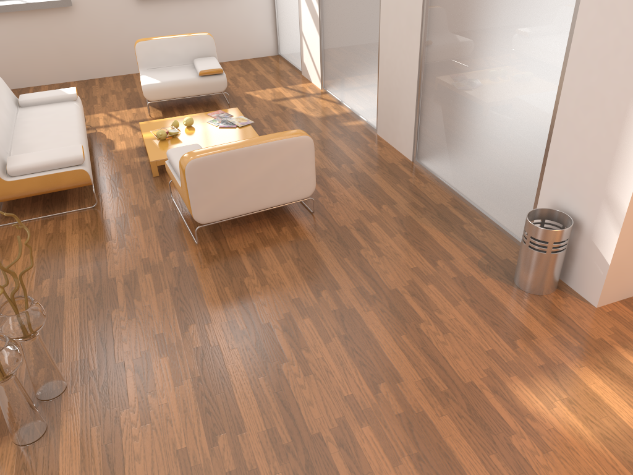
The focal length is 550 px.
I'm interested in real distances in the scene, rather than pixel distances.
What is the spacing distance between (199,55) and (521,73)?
13.8 feet

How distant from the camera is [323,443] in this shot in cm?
242

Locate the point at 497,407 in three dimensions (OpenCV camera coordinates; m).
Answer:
(0.84, 0.79, 2.55)

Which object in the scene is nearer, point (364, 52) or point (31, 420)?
point (31, 420)

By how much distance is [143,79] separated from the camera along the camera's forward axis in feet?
19.7

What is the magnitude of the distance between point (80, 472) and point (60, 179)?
245 cm

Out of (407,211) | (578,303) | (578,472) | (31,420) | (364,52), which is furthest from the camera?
(364,52)

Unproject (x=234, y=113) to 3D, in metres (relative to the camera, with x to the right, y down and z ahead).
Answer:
(-0.83, -1.26, 5.57)

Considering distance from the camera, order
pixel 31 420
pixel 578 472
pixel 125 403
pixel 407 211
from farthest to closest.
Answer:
pixel 407 211, pixel 125 403, pixel 31 420, pixel 578 472

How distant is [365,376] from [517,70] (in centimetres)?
206

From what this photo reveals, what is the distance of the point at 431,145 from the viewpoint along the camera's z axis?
448 cm

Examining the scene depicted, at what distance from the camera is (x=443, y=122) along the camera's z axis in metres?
4.24

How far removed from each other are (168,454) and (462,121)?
2950 mm

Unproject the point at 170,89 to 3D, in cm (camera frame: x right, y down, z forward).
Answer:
(-157, -160, 593)

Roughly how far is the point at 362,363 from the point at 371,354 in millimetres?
79

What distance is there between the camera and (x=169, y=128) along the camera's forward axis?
17.0 feet

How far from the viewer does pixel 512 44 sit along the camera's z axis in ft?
10.9

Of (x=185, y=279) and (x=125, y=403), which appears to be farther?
(x=185, y=279)

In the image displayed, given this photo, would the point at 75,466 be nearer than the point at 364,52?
Yes

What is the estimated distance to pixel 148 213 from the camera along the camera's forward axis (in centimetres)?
420

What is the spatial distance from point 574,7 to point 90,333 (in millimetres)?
3131

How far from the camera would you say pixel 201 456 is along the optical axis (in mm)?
2386

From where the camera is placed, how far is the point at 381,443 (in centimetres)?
241
